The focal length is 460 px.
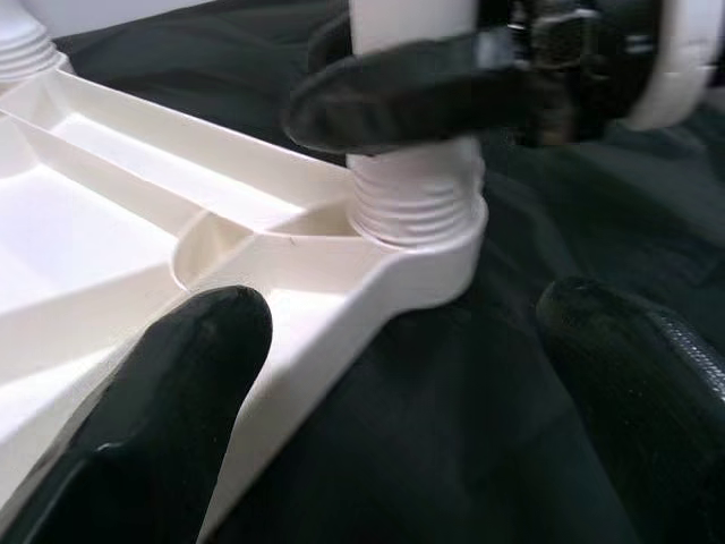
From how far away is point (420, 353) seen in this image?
0.611ft

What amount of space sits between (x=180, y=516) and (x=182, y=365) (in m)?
0.021

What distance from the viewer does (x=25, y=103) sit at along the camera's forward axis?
30.1 centimetres

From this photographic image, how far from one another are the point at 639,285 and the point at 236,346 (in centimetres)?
19.4

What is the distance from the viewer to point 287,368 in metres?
0.146

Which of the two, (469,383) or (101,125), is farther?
(101,125)

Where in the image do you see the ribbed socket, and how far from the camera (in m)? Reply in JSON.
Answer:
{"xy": [414, 205], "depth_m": 0.163}

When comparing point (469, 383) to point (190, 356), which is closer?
point (190, 356)

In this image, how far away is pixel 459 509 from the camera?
15.0cm

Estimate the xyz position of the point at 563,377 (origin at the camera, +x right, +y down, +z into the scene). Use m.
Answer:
(0.038, 0.020, 0.089)

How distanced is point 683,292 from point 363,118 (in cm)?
17.3

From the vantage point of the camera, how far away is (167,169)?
27.7 cm

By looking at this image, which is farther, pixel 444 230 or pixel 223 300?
pixel 444 230

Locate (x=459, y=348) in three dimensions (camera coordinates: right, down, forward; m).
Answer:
(0.037, 0.031, 0.187)

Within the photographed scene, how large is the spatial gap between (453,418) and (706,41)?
0.433ft

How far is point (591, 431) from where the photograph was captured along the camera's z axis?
0.079 metres

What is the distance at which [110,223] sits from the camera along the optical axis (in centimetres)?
24.4

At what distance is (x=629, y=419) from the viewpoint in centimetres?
6.9
